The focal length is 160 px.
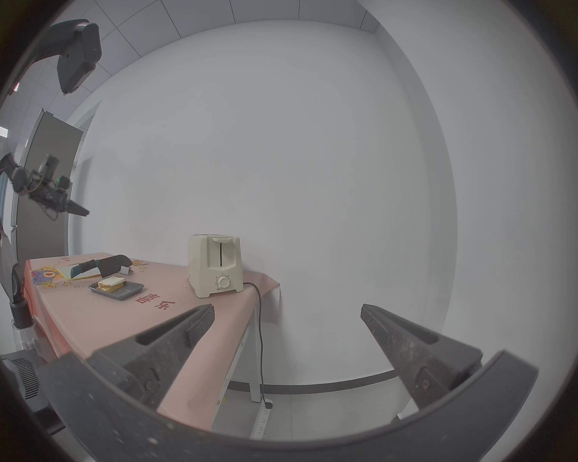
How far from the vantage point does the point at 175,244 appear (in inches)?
26.95

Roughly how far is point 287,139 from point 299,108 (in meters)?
0.214

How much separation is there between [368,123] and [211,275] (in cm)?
102.6

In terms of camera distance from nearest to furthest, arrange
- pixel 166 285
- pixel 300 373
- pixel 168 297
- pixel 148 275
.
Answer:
pixel 168 297 < pixel 166 285 < pixel 148 275 < pixel 300 373

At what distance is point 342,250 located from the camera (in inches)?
27.25

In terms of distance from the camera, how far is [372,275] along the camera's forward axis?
2.267ft

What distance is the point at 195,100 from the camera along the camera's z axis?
698 millimetres

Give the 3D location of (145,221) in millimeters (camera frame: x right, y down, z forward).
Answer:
(-784, -52, 686)

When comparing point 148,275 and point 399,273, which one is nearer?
point 148,275

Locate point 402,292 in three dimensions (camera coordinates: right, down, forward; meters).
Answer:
(0.603, 0.324, 0.689)

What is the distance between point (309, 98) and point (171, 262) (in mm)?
1142

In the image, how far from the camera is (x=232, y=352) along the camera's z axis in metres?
0.221

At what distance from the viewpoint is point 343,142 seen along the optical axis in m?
0.707

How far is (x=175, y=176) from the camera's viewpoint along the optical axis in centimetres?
69.2

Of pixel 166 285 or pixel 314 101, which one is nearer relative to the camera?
pixel 166 285

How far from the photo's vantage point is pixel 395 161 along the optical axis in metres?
0.711

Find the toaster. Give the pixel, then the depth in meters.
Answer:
(214, 265), 0.390 meters

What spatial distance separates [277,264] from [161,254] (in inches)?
24.07
